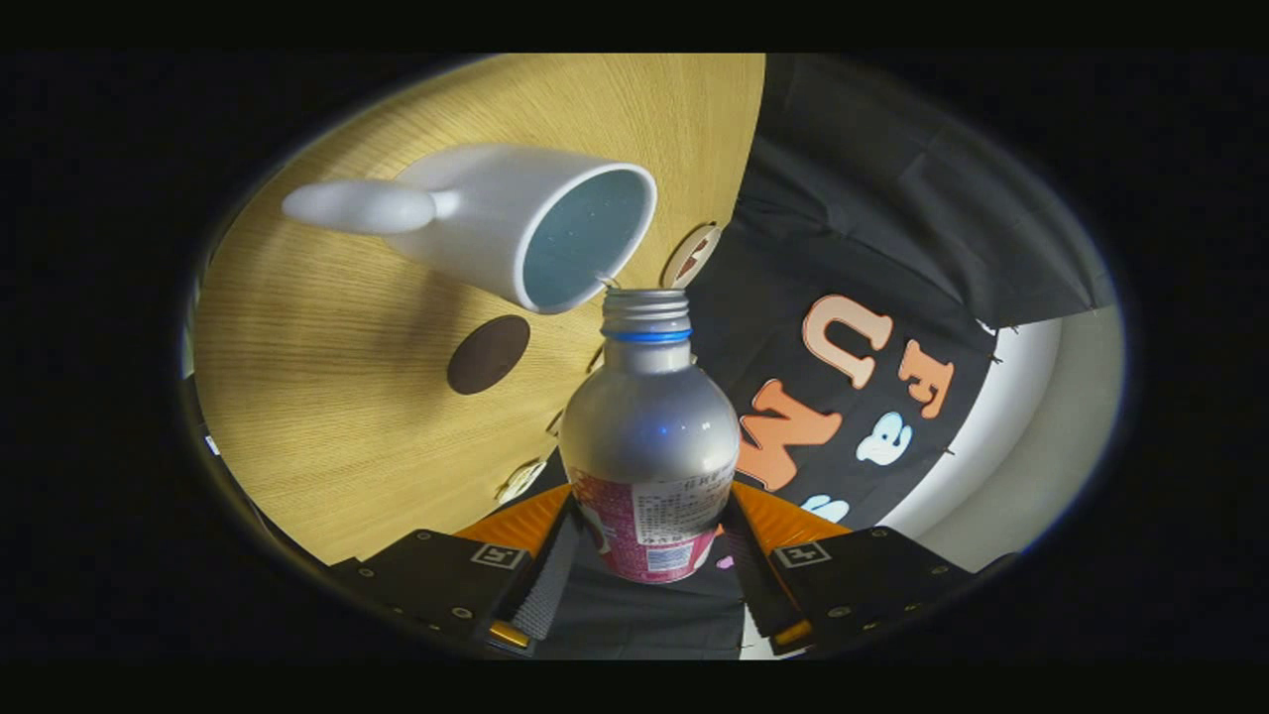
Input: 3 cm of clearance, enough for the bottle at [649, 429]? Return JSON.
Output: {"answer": false}
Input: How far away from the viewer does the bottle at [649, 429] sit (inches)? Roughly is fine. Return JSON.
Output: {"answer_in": 4}
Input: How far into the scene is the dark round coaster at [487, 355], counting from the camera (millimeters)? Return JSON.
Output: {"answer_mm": 298}
